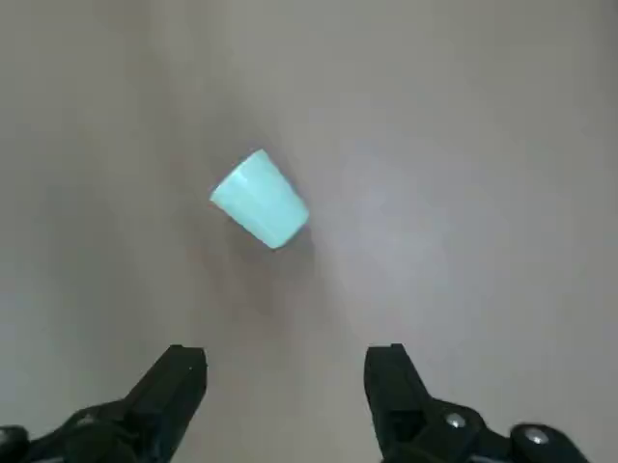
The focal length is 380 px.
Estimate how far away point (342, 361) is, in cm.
42.3
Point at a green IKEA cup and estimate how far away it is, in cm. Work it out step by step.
Location: (254, 195)
Endpoints: (232, 170), (294, 232)
Span in the image = √((294 - 232)² + (232 - 170)²) = 88 px
Actual span ≈ 8.5 cm
Distance = focal length × actual span / span in the image = 380 × 8.5 / 88 = 36.7 cm
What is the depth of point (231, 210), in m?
0.37
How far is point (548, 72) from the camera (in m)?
0.40
